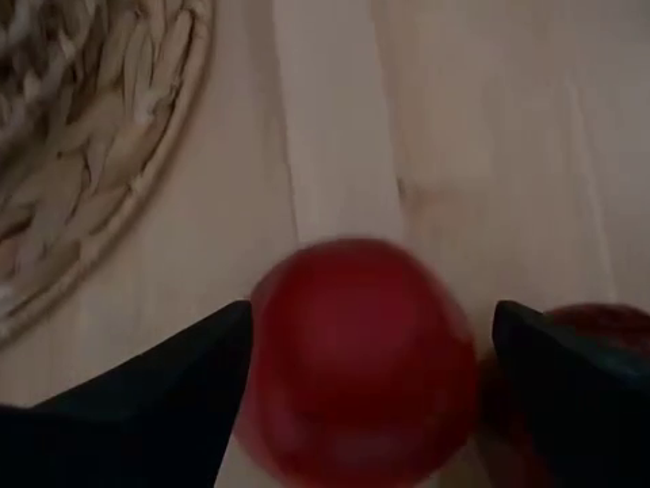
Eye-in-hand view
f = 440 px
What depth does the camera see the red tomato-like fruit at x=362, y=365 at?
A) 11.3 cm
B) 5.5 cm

A

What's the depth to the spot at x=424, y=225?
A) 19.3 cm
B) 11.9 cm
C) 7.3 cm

A

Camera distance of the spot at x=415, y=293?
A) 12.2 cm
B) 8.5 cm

A

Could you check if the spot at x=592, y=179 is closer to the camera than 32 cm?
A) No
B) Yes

B

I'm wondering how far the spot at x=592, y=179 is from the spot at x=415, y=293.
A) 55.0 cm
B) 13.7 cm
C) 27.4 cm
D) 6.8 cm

B

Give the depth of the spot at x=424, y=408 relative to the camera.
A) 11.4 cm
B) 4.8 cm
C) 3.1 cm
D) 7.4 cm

A

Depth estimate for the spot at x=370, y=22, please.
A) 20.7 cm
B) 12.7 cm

A

